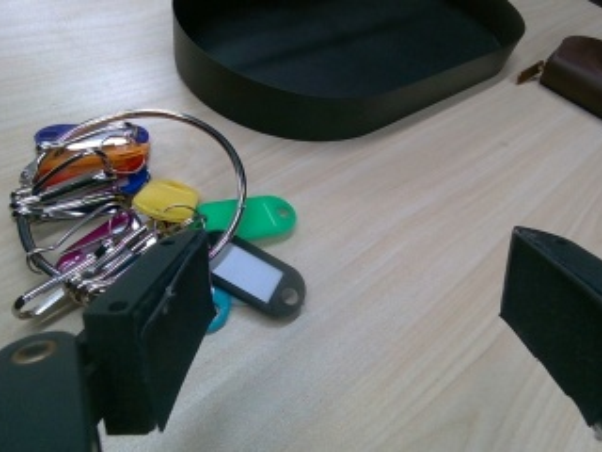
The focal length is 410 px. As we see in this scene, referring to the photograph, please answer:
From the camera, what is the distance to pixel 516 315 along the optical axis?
0.292 feet

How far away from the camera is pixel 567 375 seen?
7.3 cm

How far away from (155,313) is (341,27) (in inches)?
11.82

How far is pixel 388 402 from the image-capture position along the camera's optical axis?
147 mm

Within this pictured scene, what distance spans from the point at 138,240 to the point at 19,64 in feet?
0.459

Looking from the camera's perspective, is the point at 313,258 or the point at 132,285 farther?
the point at 313,258

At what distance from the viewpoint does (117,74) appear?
231 mm

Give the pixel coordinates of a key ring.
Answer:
[140,211]

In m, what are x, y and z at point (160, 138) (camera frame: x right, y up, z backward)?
(-0.070, 0.044, -0.207)

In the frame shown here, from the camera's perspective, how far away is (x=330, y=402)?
0.144 m

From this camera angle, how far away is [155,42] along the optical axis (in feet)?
0.844

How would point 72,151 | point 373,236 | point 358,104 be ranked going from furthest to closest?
point 358,104 > point 373,236 > point 72,151

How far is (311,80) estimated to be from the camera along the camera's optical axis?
26.3 centimetres

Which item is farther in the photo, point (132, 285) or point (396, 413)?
point (396, 413)

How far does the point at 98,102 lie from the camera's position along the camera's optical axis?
21.4 cm

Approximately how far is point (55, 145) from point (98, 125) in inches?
0.86

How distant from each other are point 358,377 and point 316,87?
0.180m

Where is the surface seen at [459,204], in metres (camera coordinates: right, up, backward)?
(0.087, 0.012, -0.219)
